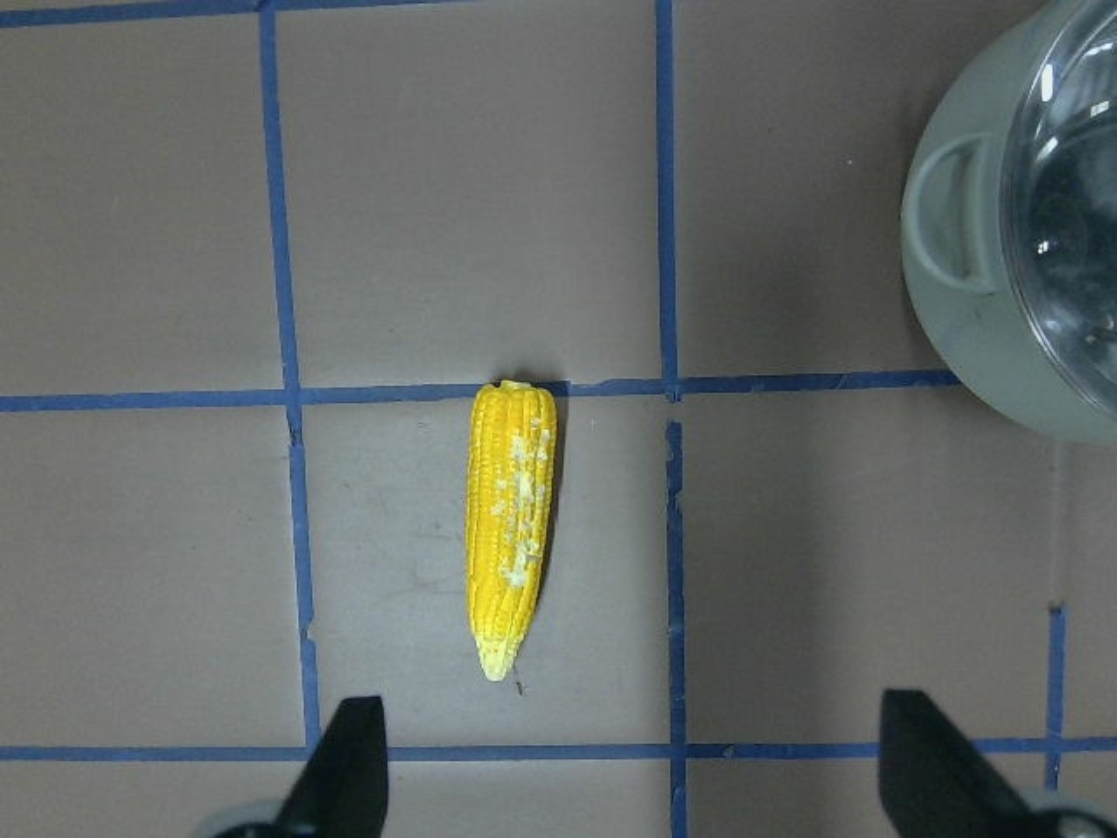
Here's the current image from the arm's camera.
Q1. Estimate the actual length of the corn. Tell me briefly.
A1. around 0.181 metres

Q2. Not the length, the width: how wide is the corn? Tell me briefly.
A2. Probably around 0.047 metres.

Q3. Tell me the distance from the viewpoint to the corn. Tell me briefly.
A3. Maybe 0.461 metres.

